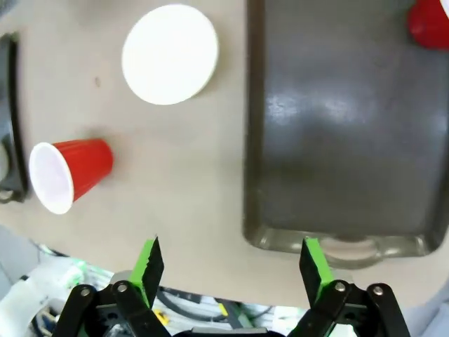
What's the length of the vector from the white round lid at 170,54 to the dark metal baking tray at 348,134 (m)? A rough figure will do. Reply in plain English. 0.22 meters or so.
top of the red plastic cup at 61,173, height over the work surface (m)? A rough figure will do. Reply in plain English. It reaches 0.11 meters.
